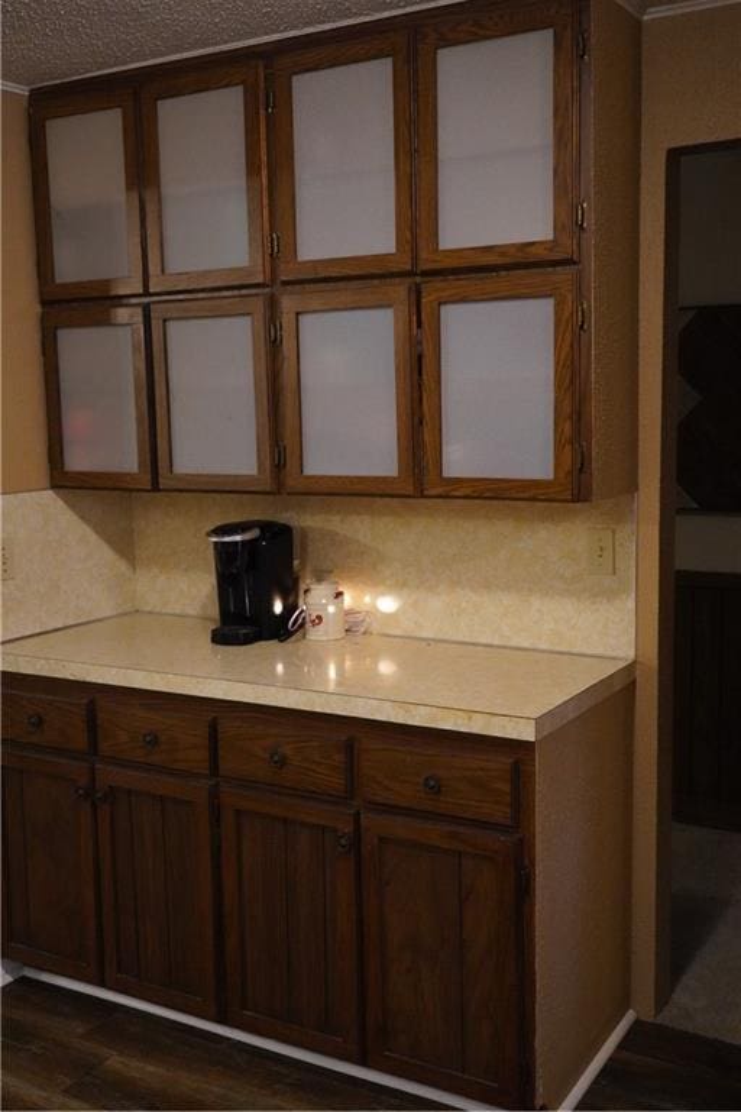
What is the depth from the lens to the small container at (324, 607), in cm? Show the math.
Edges: (325, 580), (325, 641)
Physical span across the line of sight ≈ 15.9 cm
Span in the image = 641 - 580 = 61 px
Focal length ≈ 1220 px
Depth = focal length × physical span / span in the image = 1220 × 15.9 / 61 = 318.0 cm
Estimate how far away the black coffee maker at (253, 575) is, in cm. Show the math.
Edges: (255, 519), (254, 643)
Physical span across the line of sight ≈ 32.5 cm
Span in the image = √((255 - 254)² + (643 - 519)²) = 124 px
Depth = focal length × physical span / span in the image = 1220 × 32.5 / 124 = 319.8 cm
